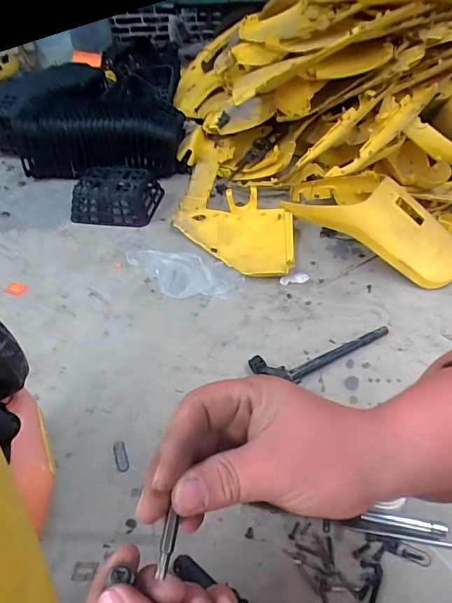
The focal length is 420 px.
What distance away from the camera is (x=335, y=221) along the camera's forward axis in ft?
4.13

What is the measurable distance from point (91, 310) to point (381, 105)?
4.228 ft

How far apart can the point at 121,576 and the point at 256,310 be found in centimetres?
99.6

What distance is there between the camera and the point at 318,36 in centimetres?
178.6

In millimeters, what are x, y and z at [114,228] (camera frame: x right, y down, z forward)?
(-404, -265, 1514)

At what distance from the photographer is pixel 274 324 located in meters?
1.15

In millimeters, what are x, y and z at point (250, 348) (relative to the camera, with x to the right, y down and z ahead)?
(62, 121, 1077)

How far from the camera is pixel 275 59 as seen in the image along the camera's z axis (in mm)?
1775

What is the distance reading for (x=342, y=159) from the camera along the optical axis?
1791 mm

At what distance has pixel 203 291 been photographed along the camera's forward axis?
1244 millimetres

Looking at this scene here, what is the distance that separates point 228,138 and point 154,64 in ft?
3.28

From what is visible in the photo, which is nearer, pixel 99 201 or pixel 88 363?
pixel 88 363

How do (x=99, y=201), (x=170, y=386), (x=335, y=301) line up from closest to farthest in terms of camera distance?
(x=170, y=386) → (x=335, y=301) → (x=99, y=201)

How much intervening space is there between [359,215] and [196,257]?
515mm

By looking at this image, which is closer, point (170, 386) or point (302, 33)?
point (170, 386)

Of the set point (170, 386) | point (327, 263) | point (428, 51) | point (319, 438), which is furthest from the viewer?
point (428, 51)

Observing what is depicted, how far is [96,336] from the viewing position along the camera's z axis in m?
1.14

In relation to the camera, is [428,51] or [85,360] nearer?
[85,360]

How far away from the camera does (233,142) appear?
6.137 ft

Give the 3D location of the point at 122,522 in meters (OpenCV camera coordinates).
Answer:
(-0.196, 0.417, 0.791)

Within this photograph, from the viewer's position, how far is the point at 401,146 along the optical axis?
159.1 cm

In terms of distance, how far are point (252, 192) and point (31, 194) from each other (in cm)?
94.8

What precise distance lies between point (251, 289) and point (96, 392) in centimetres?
51.7
